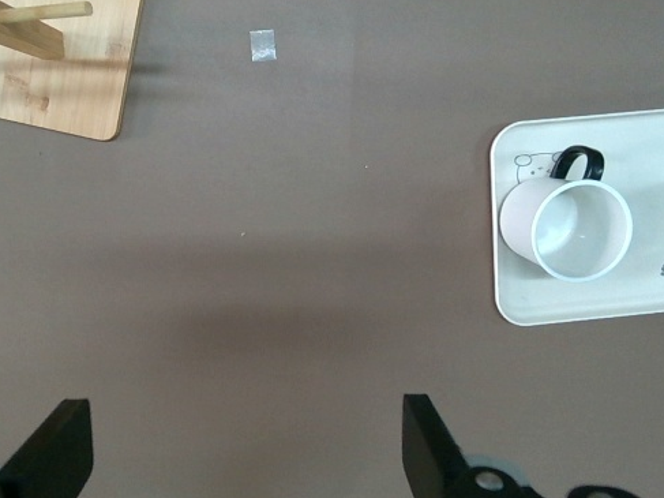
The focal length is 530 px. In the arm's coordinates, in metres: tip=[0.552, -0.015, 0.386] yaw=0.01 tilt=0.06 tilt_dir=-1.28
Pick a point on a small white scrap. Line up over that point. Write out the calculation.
Small white scrap: pixel (262, 42)
Going straight down, the gripper lands at: (267, 213)
Offset right in the image ≈ 0.000 m
Offset up in the image ≈ 0.173 m
Image right, in the arm's axes = (cos(yaw), sin(yaw)) = (cos(0.01), sin(0.01)) = (1.000, 0.010)
Image up, in the arm's axes = (-sin(yaw), cos(yaw)) = (-0.010, 1.000)
Move = offset right * image right + offset up * image up = 0.000 * (1.000, 0.010) + 0.173 * (-0.010, 1.000) = (-0.002, 0.173) m
Goal = tip + move = (0.552, -0.015) + (-0.002, 0.173) = (0.550, 0.158) m
Distance to move = sqrt((-0.002)^2 + 0.173^2) = 0.173 m
Lined up before moving (within 0.02 m)? 0.173 >= 0.02, so no
